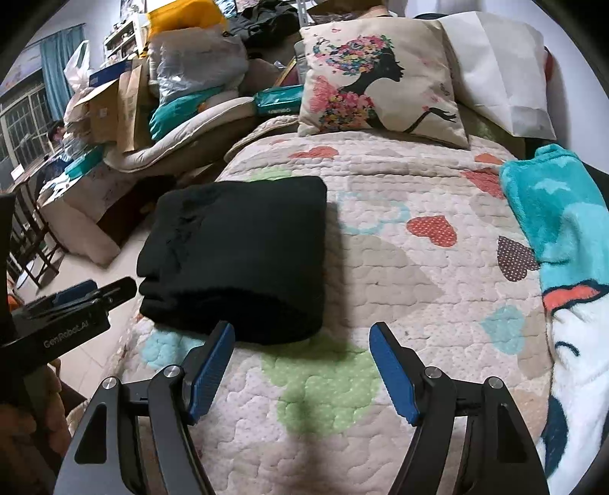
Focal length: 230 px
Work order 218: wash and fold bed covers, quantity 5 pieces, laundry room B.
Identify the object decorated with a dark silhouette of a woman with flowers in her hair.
It is a pillow.

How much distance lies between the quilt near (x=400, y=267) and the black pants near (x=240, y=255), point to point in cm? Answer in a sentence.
From the quilt near (x=400, y=267) to the black pants near (x=240, y=255) it is 15.3 centimeters.

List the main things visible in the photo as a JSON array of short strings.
["folded black garment", "quilted bed cover with hearts", "floral pillow with a woman's silhouette", "white bag", "teal and white fuzzy blanket", "cardboard box", "dark chair", "blue curtain", "black gripper with blue pads"]

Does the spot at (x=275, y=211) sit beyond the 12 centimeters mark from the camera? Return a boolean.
true

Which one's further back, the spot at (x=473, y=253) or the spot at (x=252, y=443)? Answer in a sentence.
Between the spot at (x=473, y=253) and the spot at (x=252, y=443), the greater distance from the camera belongs to the spot at (x=473, y=253).

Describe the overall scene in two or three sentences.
A black gripper with blue pads reaches over a bed covered with a pale, heart-patterned quilted cover, where a folded black garment lies. A decorated pillow and a white bag sit at the far end of the bed, and a fuzzy teal and white blanket is on the right. The background is cluttered with bags, boxes and piled bedding, with a curtain and a window at the far left.

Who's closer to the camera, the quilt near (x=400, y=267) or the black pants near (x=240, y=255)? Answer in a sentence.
Measured from the camera, the closer of the quilt near (x=400, y=267) and the black pants near (x=240, y=255) is the black pants.

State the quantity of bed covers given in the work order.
The work order gives a quantity of 5 pieces.

